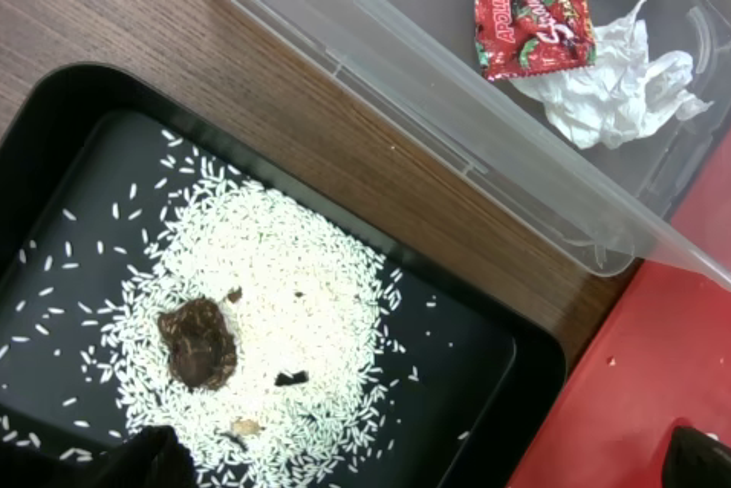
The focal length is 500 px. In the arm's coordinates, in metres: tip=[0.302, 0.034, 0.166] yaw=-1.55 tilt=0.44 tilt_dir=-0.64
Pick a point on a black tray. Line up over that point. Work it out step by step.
Black tray: at (81, 147)
Going straight down, the gripper lands at: (333, 304)
Offset right in the image ≈ -0.110 m
Offset up in the image ≈ 0.075 m
Image right, in the arm's axes = (cos(yaw), sin(yaw)) = (cos(-1.55), sin(-1.55)) = (0.021, -1.000)
Image up, in the arm's axes = (-sin(yaw), cos(yaw)) = (1.000, 0.021)
Move = offset right × image right + offset up × image up = -0.110 × (0.021, -1.000) + 0.075 × (1.000, 0.021) = (0.073, 0.112) m
Target = tip + move = (0.302, 0.034) + (0.073, 0.112) = (0.375, 0.146) m
Distance to move = √(0.073² + 0.112²) = 0.134 m
Lined up to begin with (within 0.02 m)? 0.134 ≥ 0.02, so no
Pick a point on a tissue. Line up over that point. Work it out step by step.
Tissue: at (612, 100)
Going straight down, the gripper lands at: (333, 304)
Offset right in the image ≈ 0.132 m
Offset up in the image ≈ 0.104 m
Image right, in the arm's axes = (cos(yaw), sin(yaw)) = (cos(-1.55), sin(-1.55)) = (0.021, -1.000)
Image up, in the arm's axes = (-sin(yaw), cos(yaw)) = (1.000, 0.021)
Move = offset right × image right + offset up × image up = 0.132 × (0.021, -1.000) + 0.104 × (1.000, 0.021) = (0.107, -0.130) m
Target = tip + move = (0.302, 0.034) + (0.107, -0.130) = (0.409, -0.096) m
Distance to move = √(0.107² + (-0.130)²) = 0.168 m
Lined up to begin with (within 0.02 m)? 0.168 ≥ 0.02, so no
